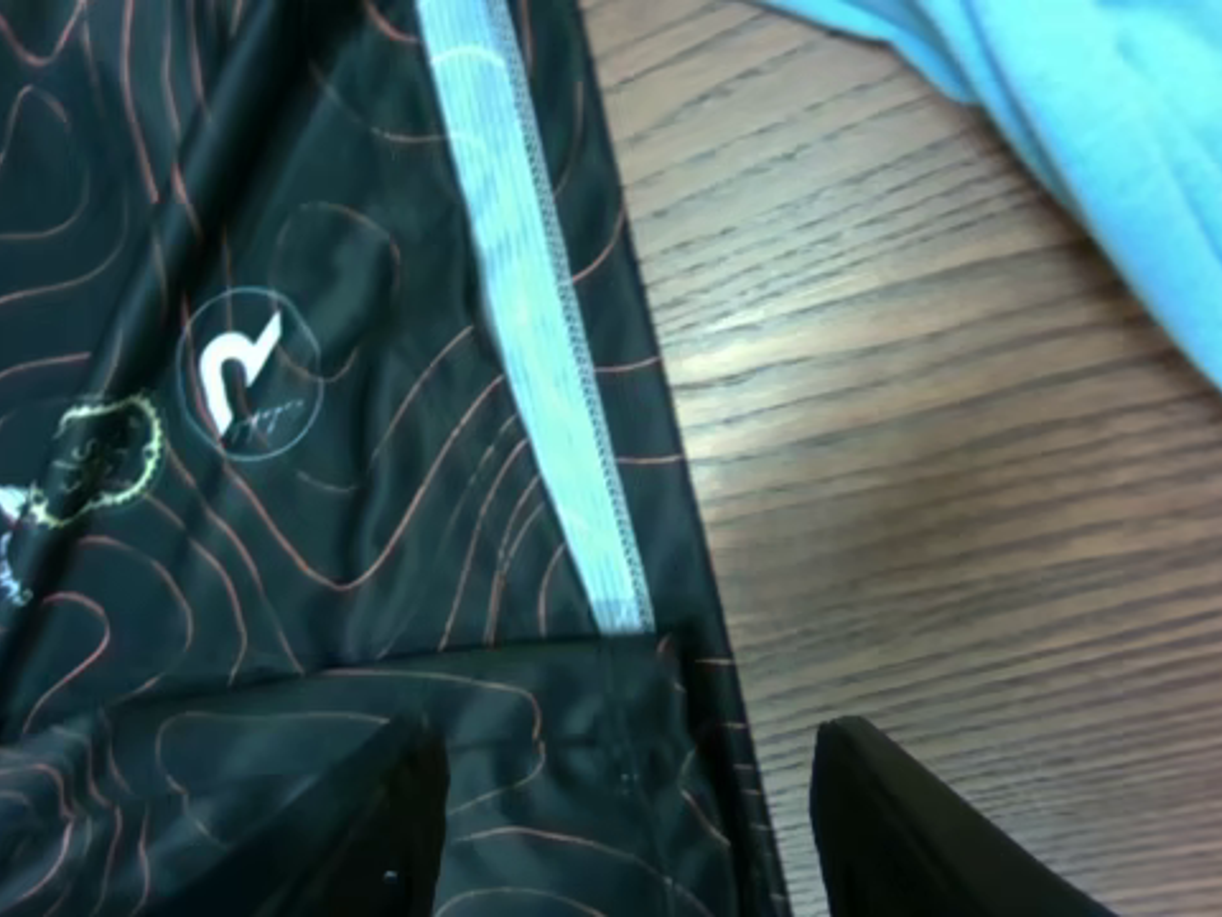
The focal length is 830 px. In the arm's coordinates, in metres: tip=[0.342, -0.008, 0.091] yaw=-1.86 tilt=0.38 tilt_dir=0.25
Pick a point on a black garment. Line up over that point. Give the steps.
Black garment: at (194, 548)
Going straight down, the gripper lands at: (714, 561)
Gap right in the picture ≈ -0.142 m
Gap up in the picture ≈ -0.006 m
Picture right, in the arm's axes = (cos(yaw), sin(yaw)) = (cos(-1.86), sin(-1.86)) = (-0.285, -0.958)
Picture up, in the arm's axes = (-sin(yaw), cos(yaw)) = (0.958, -0.285)
Move = gap right * picture right + gap up * picture up = -0.142 * (-0.285, -0.958) + (-0.006) * (0.958, -0.285) = (0.035, 0.138) m
Target = tip + move = (0.342, -0.008) + (0.035, 0.138) = (0.377, 0.130) m
Length of the move = sqrt(0.035^2 + 0.138^2) = 0.142 m
Already lined up (within 0.02 m)? 0.142 >= 0.02, so no
